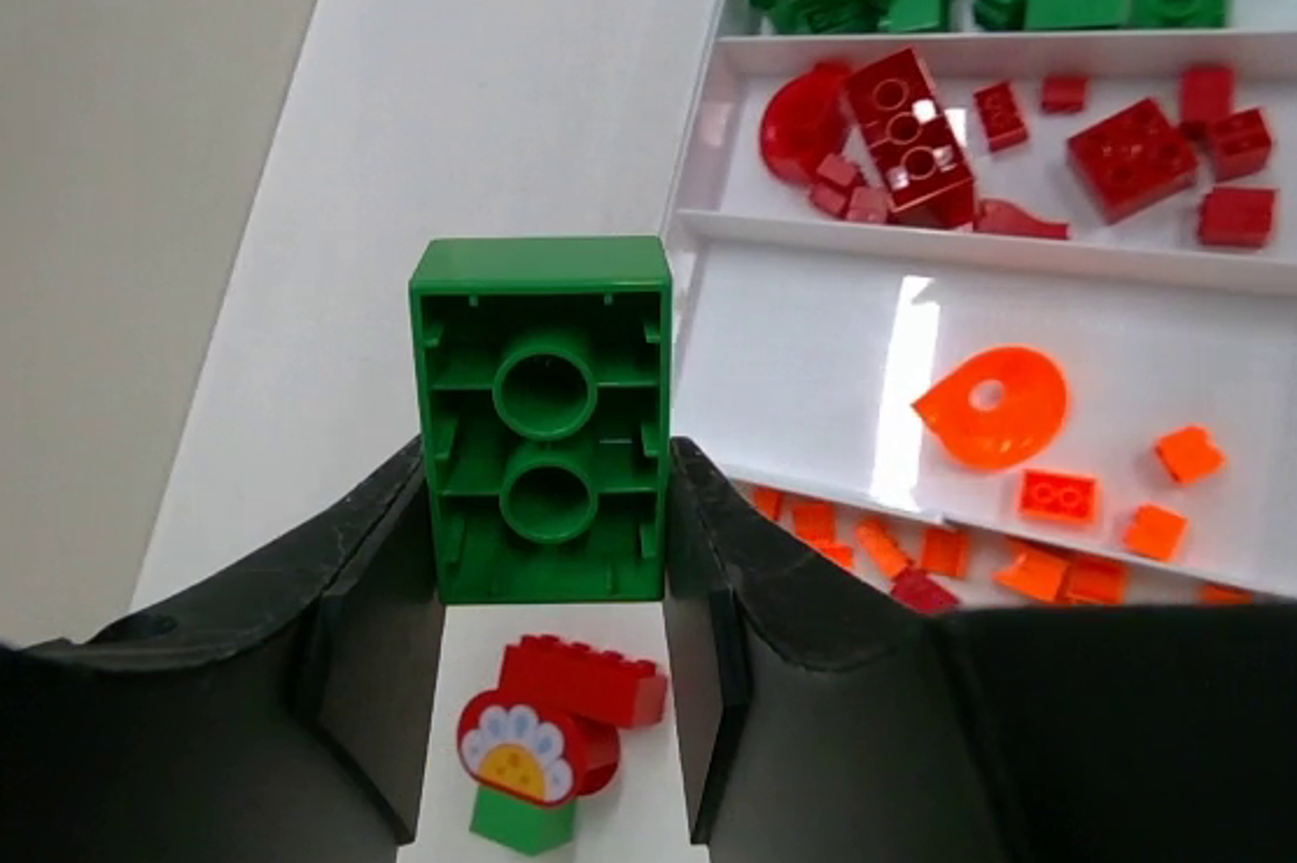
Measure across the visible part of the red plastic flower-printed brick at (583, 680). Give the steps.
True size ≈ 2.6 cm
Edge pixels: (575, 714), (592, 649)
Size in the image = sqrt((592 - 575)^2 + (714 - 649)^2) = 67 px
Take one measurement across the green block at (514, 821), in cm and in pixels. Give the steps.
True size ≈ 4.2 cm
Edge pixels: (471, 815), (572, 831)
Size in the image = sqrt((572 - 471)^2 + (831 - 815)^2) = 102 px
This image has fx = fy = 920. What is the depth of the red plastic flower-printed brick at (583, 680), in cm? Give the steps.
Depth = focal length * true size / size in the image = 920 * 2.6 / 67 = 35.7 cm
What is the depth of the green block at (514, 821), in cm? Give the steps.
Depth = focal length * true size / size in the image = 920 * 4.2 / 102 = 37.9 cm
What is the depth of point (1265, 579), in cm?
29.1
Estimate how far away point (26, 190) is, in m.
0.456
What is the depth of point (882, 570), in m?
0.345
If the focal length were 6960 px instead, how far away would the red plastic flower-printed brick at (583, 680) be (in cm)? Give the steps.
Depth = focal length * true size / size in the image = 6960 * 2.6 / 67 = 270.1 cm
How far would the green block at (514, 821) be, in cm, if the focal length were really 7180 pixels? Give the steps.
Depth = focal length * true size / size in the image = 7180 * 4.2 / 102 = 295.6 cm
